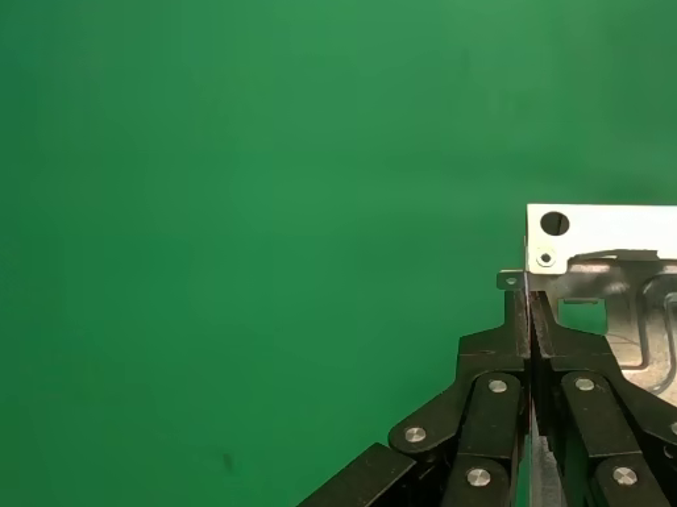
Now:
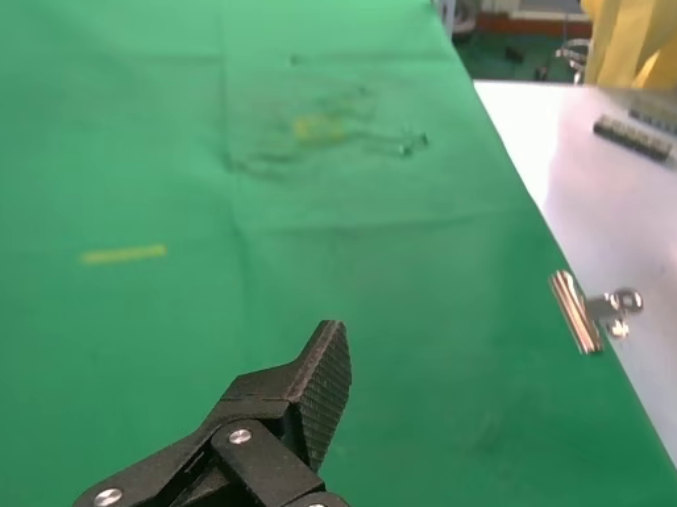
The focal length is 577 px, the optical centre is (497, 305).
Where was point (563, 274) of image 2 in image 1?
out of view
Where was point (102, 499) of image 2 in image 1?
on the gripper
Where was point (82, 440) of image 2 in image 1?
[315, 19]
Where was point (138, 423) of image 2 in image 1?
[369, 14]
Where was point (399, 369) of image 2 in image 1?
[639, 16]
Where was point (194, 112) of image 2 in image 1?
out of view
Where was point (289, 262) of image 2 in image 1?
out of view
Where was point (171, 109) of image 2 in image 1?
out of view
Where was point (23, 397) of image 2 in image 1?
out of view
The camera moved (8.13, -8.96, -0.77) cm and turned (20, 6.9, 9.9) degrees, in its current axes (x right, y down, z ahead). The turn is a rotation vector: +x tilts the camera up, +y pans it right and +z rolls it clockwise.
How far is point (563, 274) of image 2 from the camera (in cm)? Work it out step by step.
In image 1: out of view, so can't triangulate
Depth by eye ≈ 44.3 cm
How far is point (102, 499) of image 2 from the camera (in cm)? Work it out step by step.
In image 1: it moves with the camera, so can't triangulate
Depth by eye ≈ 8.8 cm
